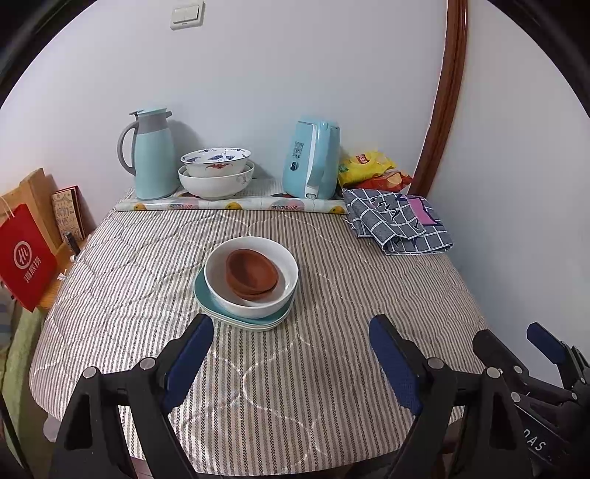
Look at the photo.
Would the light blue kettle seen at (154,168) be cut away before the middle if you cropped the photo bit by bit from its right side? no
Going by the picture, should the light blue kettle be shifted left or right to make it more off-centre? left
